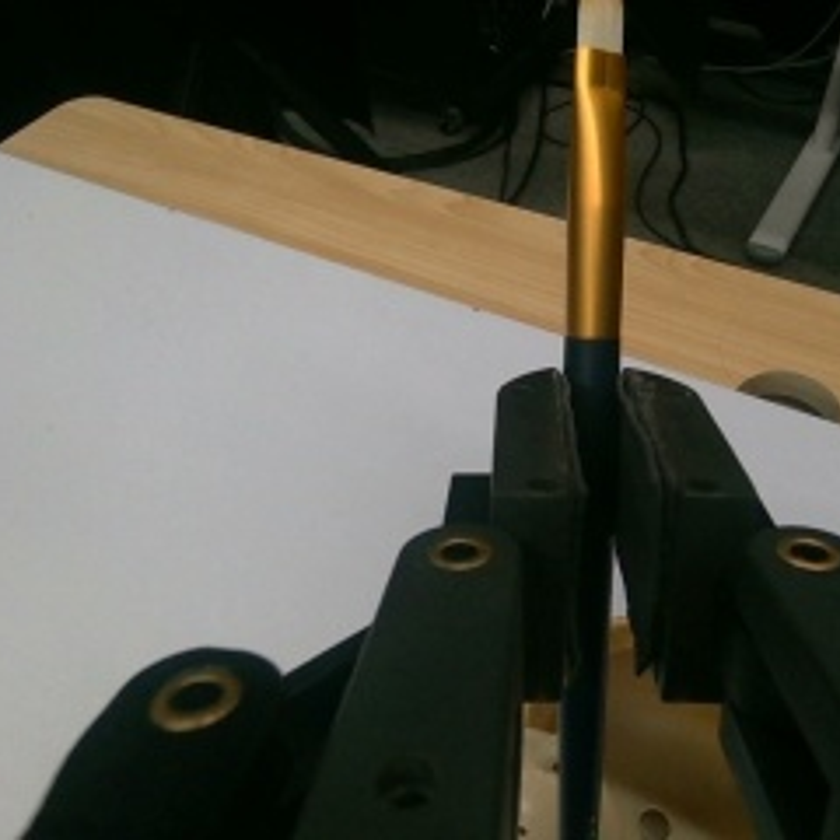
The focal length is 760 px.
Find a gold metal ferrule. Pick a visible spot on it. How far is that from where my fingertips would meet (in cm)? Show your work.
Where the fingertips would meet: pixel (590, 464), depth: about 11.2 cm
Gold metal ferrule: pixel (596, 173), depth: about 8.2 cm
Ahead = object depth - fingertip depth = 8.2 - 11.2 = -3.0 cm
Right of the fingertips: about -0.2 cm
Down from the fingertips: about -3.3 cm
Distance = sqrt(ahead^2 + right^2 + down^2) = sqrt((-3.0)^2 + (-0.2)^2 + (-3.3)^2) = 4.5 cm
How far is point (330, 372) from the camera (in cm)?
34.7
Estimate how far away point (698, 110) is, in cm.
175.4
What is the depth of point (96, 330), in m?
0.37
